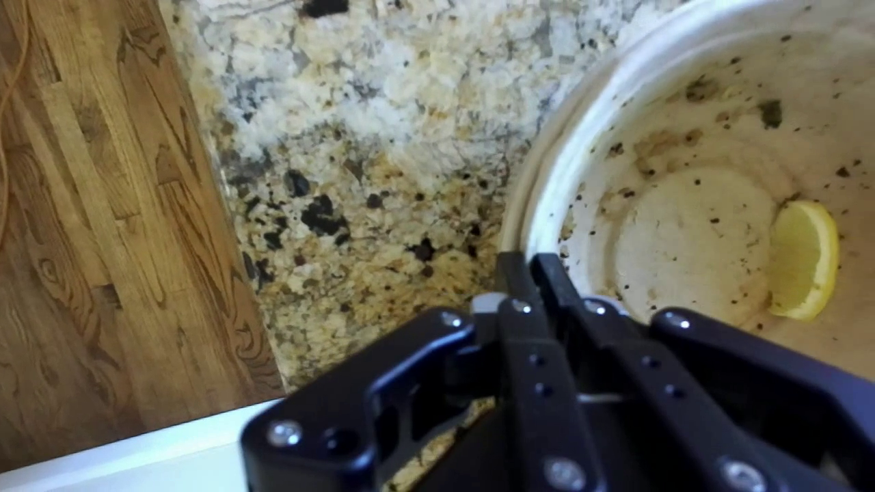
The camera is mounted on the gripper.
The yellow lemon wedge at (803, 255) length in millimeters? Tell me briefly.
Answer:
Approximately 50 millimeters.
